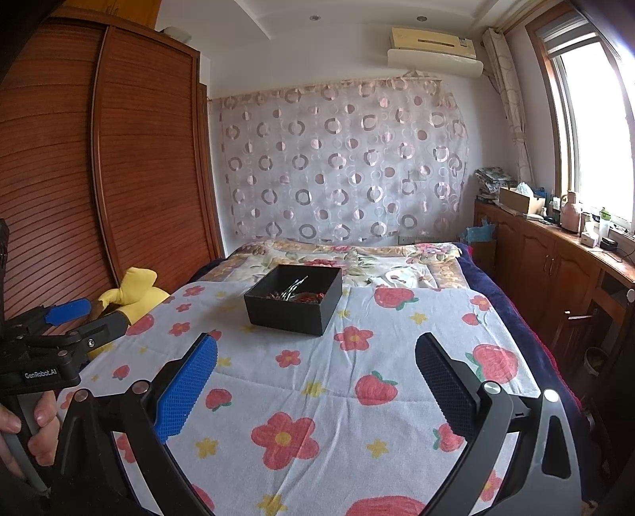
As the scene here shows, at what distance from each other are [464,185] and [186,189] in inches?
84.67

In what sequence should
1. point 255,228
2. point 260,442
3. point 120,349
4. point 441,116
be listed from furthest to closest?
point 255,228 → point 441,116 → point 120,349 → point 260,442

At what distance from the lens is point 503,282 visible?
1399 millimetres

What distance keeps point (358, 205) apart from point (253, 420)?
6.680 feet

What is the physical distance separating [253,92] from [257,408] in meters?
2.434

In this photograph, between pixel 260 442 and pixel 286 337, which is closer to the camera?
pixel 260 442

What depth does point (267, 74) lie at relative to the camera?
171.6 cm

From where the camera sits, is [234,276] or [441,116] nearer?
[234,276]

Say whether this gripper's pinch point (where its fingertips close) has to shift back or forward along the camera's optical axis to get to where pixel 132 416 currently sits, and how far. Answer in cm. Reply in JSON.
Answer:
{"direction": "back", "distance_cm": 8.3}

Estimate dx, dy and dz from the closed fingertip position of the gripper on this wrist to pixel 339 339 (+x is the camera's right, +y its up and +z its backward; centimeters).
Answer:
(3.2, -6.6, -21.2)

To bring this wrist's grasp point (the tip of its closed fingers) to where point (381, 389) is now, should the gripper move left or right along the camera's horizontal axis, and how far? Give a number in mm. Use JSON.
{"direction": "right", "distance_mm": 73}

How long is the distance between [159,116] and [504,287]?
2364mm

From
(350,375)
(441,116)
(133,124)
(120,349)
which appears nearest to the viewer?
(350,375)

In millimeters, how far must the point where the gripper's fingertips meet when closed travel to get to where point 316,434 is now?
147

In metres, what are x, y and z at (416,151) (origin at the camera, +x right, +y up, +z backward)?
(0.853, 0.986, -1.784)

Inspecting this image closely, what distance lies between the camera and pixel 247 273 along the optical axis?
3.847 feet

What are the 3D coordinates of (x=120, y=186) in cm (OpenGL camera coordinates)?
(-78.5, 32.5, -70.2)

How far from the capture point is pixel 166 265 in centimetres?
101.7

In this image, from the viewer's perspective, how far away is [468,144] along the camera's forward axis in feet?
5.425

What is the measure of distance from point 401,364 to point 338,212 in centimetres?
195.6

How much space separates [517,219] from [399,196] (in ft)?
3.416

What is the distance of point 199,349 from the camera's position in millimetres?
92

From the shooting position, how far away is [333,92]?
1.713 m

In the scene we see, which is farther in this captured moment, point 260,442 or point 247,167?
point 247,167

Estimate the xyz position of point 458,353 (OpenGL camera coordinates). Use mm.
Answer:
(193, -116, -276)

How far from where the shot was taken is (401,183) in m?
1.931

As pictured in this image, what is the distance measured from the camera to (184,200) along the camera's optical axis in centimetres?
113.4
